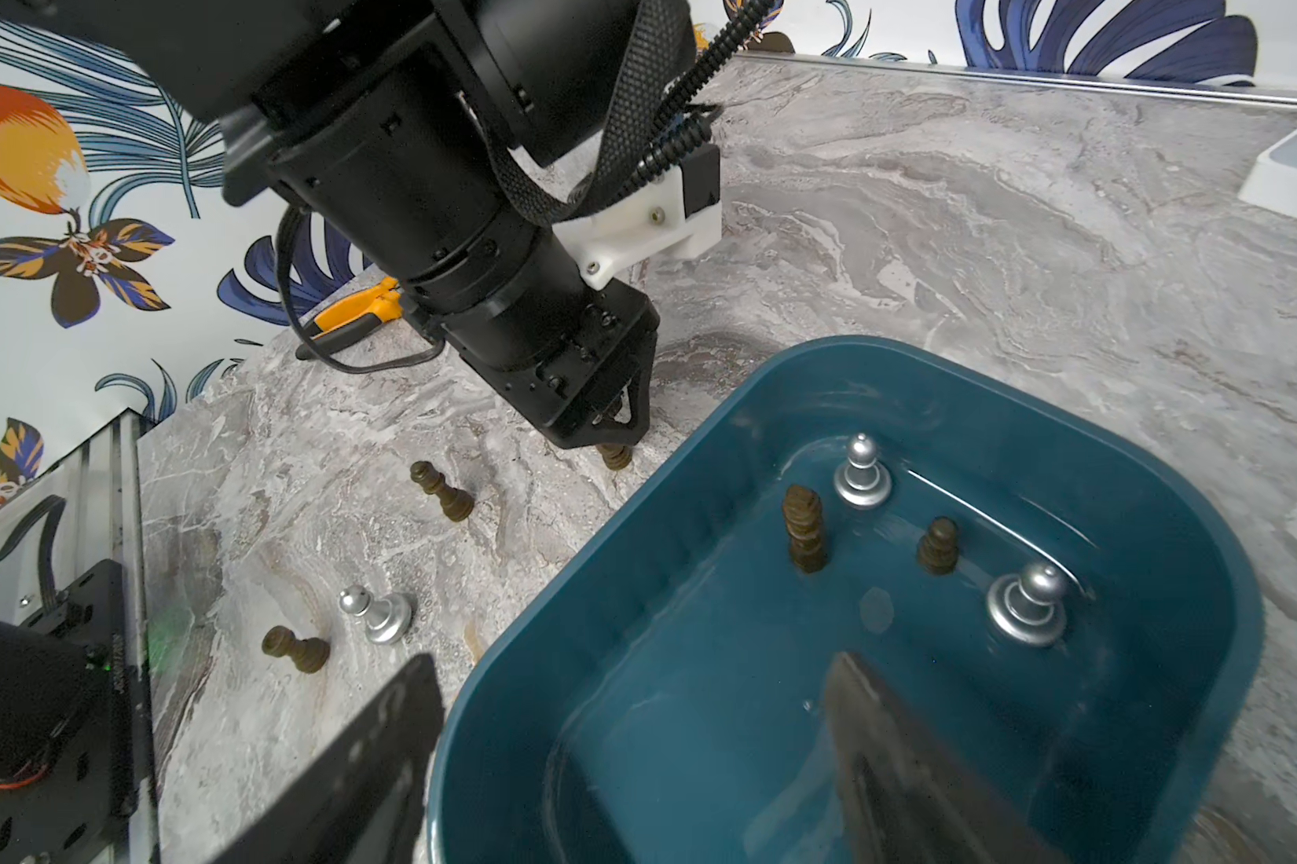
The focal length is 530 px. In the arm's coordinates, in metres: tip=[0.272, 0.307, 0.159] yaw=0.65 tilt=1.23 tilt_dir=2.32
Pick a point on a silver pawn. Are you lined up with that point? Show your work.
Silver pawn: at (862, 479)
Spot straight below the gripper: (745, 804)
Offset right in the picture ≈ 0.071 m
Offset up in the picture ≈ 0.111 m
Picture right, in the arm's axes = (cos(yaw), sin(yaw)) = (cos(0.65), sin(0.65)) = (0.796, 0.605)
Picture up, in the arm's axes = (-sin(yaw), cos(yaw)) = (-0.605, 0.796)
Move = offset right × picture right + offset up × picture up = 0.071 × (0.796, 0.605) + 0.111 × (-0.605, 0.796) = (-0.011, 0.131) m
New position = tip + move = (0.272, 0.307) + (-0.011, 0.131) = (0.261, 0.438) m
Length of the move = √((-0.011)² + 0.131²) = 0.131 m
Lined up (within 0.02 m)? 0.131 ≥ 0.02, so no
